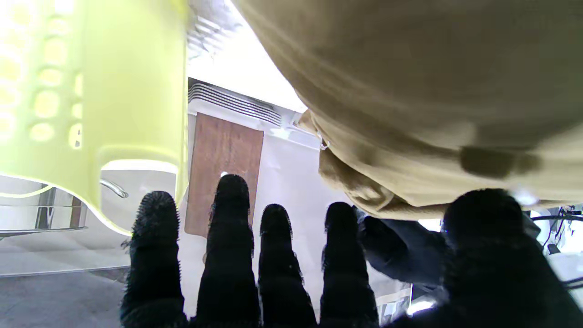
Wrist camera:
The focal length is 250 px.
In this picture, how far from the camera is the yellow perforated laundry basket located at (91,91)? 168 mm
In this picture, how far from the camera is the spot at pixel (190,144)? 484 mm
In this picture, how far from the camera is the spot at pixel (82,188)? 161 mm
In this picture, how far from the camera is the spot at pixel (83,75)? 164 mm
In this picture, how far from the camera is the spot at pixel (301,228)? 668 mm
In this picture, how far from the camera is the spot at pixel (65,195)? 365 mm
